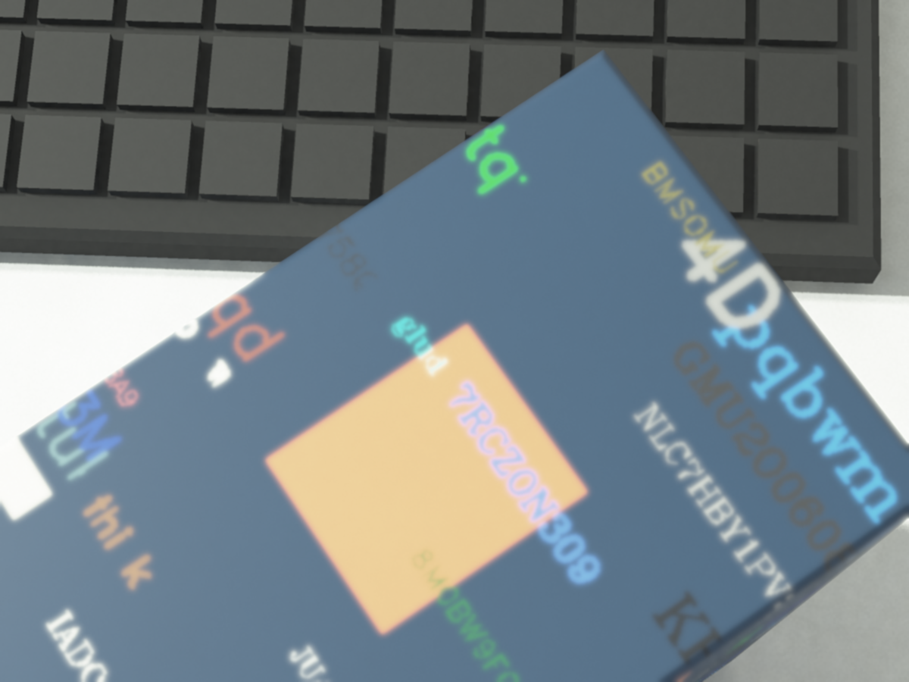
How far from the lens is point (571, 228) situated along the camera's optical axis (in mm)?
180

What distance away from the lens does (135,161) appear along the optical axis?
0.37 m

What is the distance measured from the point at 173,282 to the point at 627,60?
4.19 inches

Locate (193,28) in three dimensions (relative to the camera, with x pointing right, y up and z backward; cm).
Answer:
(-5.5, 6.6, -38.5)

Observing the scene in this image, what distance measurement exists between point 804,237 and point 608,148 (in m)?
0.19

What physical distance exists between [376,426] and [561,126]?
1.41 inches

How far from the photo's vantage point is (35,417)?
37.9 cm

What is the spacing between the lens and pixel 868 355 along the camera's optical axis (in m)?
0.38

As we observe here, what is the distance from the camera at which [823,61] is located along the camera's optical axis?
37.3 cm

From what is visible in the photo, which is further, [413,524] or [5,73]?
[5,73]

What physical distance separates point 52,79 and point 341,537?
231 mm

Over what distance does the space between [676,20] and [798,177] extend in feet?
0.14

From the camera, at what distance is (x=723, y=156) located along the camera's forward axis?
1.211 feet

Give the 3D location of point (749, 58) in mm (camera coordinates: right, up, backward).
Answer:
(62, 59, -378)

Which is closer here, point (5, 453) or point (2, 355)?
point (5, 453)

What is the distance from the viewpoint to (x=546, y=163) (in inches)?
7.17

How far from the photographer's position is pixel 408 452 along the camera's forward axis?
0.575 ft

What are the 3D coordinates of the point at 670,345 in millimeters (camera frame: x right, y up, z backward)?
(21, 0, -177)

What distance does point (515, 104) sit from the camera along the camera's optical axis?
374 millimetres

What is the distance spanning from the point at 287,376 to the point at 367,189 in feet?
0.64

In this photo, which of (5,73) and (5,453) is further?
(5,73)
